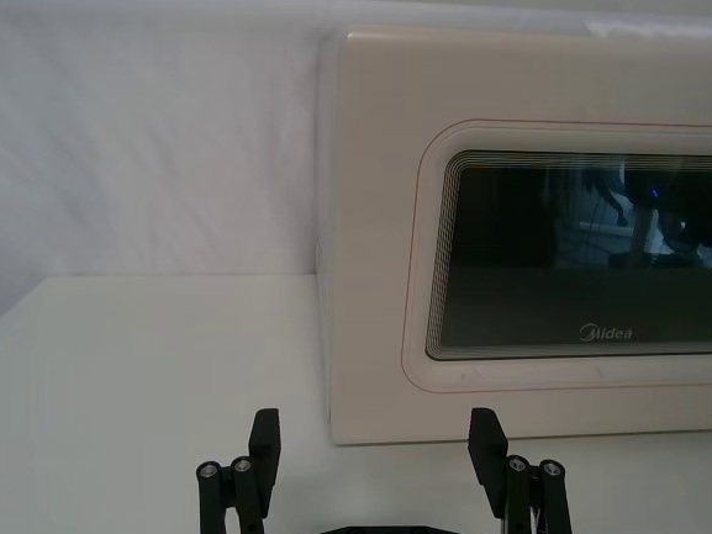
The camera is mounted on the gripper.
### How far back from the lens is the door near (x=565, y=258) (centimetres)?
27.7 cm

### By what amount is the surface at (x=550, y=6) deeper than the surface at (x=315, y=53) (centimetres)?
12.3 cm

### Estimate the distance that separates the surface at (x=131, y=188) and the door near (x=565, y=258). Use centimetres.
43.6 cm

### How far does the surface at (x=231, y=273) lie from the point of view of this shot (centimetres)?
56.8 cm

